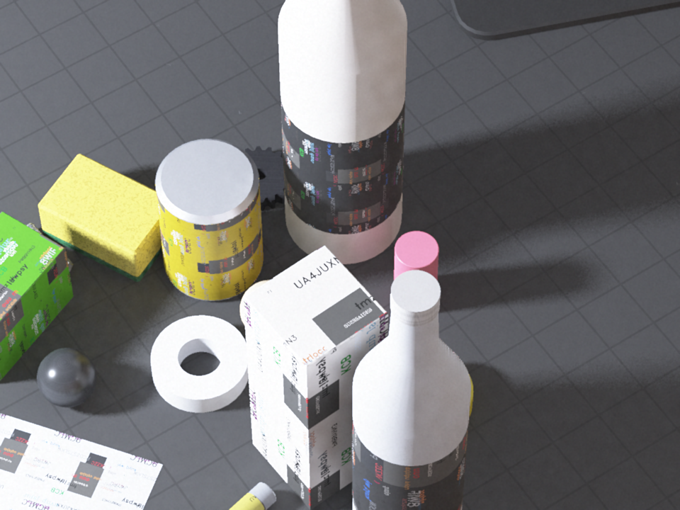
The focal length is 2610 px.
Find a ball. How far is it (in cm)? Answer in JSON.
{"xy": [66, 377], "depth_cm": 185.0}
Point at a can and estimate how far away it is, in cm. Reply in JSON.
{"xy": [210, 219], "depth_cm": 184.2}
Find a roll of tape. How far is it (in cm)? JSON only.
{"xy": [204, 387], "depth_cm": 187.0}
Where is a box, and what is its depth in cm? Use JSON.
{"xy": [309, 370], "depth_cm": 167.8}
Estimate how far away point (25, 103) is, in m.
2.033
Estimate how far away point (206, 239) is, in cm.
185.8
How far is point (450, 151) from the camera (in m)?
2.006
